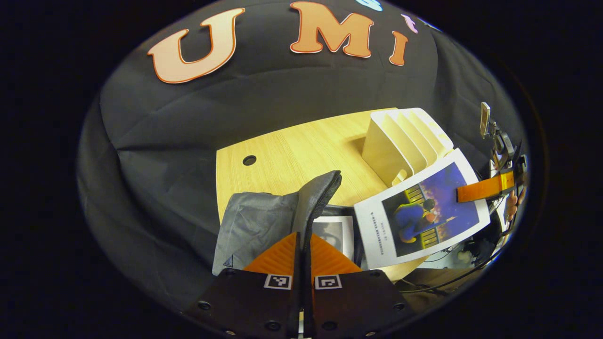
### Who's closer to the camera, pixel (348, 220) or pixel (281, 151)?
Pixel (348, 220)

### What's the depth to pixel (309, 284), in cm?
6.3 cm

### Depth-wise, which is further back, pixel (305, 230) or pixel (377, 91)?
Pixel (377, 91)

### Report the depth value at pixel (207, 85). Give it in cm.
37.5 cm

### How far off is pixel (305, 230) from pixel (281, 151), in cm?
50.7 cm

### Does pixel (193, 215) sit beyond the 100 cm mark from the camera? (yes/no)
No

### Let me check the distance from pixel (377, 91) to pixel (193, 215). Give it in cm.
122.2 cm

